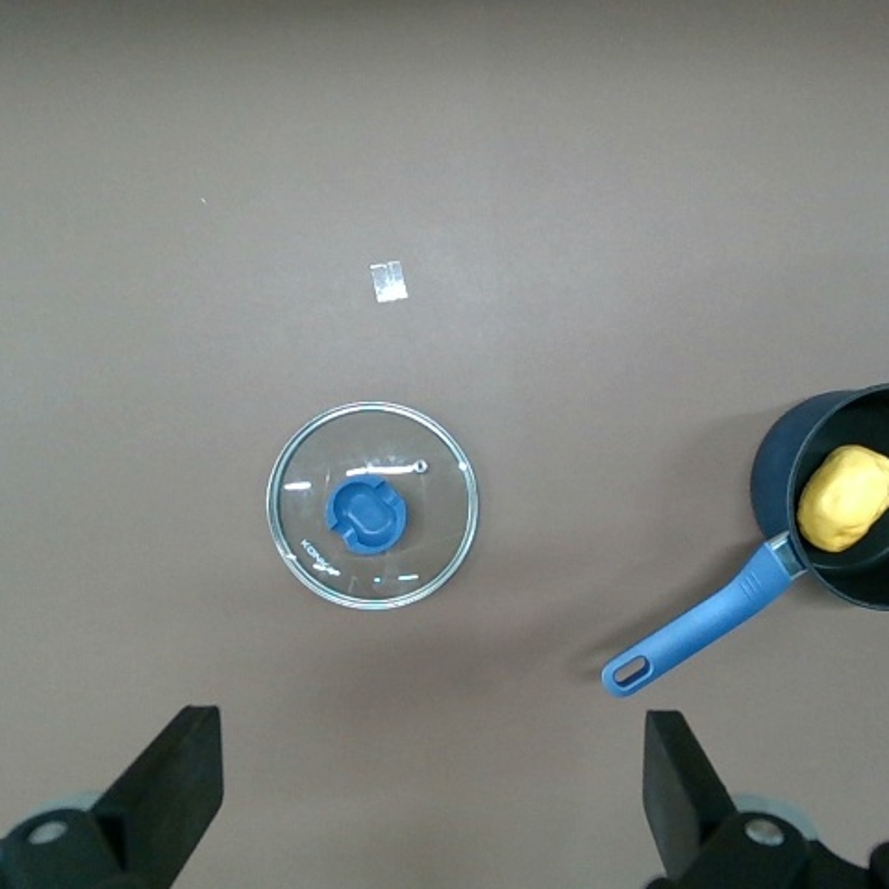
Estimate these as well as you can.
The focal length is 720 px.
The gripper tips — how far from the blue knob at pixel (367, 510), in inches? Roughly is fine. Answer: 15 inches.
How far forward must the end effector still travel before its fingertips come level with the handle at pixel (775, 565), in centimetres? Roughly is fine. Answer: 36 centimetres.
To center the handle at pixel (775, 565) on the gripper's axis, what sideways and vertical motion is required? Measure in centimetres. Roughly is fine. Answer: 23 centimetres to the right, 5 centimetres down.
